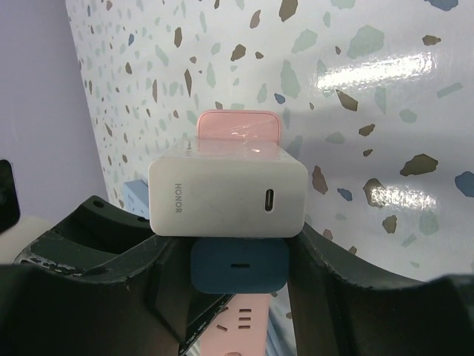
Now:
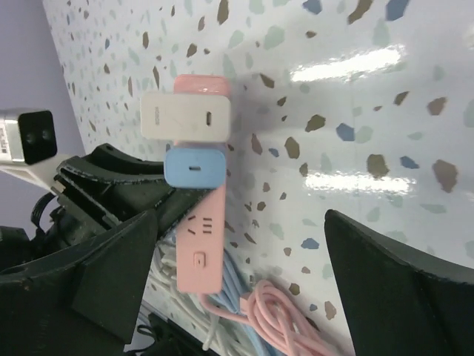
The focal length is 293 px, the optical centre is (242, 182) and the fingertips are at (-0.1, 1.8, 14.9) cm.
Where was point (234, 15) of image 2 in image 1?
[305, 9]
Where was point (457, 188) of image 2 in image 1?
out of view
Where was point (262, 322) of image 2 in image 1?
out of view
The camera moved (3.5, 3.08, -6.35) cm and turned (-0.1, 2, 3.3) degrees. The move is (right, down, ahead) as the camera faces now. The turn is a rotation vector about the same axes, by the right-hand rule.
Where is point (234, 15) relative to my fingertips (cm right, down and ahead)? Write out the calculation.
Same point in image 1: (305, 9)
Lens distortion: small
Without the rotation = (305, 9) rotated by (0.1, -2, -3.3) degrees = (284, 6)
Disparity in x = 284 - 234 = 50 px
Pixels from centre = 284 - 242 = 42 px
Depth = (focal length · move right - pixels from centre · move ahead) / disparity = (293 · 3.5 - 42 · (-6.35)) / 50 = (1025.5 - (-266.7)) / 50 = 1292.2 / 50 = 25.8 cm
Right of the camera ≈ -0.8 cm
Down from the camera ≈ -14.9 cm
From the fingertips = (right, down, depth) - fingertips = (-0.8, -14.9, 25.8) - (-0.1, 1.8, 14.9) = (-0.7, -16.7, 10.9) cm
Between the fingers? no
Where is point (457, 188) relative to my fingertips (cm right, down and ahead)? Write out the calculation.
Same point in image 1: out of view, so can't triangulate
Depth by eye ≈ 17.3 cm
Right of the camera ≈ 12.9 cm
Down from the camera ≈ 0.4 cm
From the fingertips = (right, down, depth) - fingertips = (12.9, 0.4, 17.3) - (-0.1, 1.8, 14.9) = (13.0, -1.4, 2.4) cm
Between the fingers? no
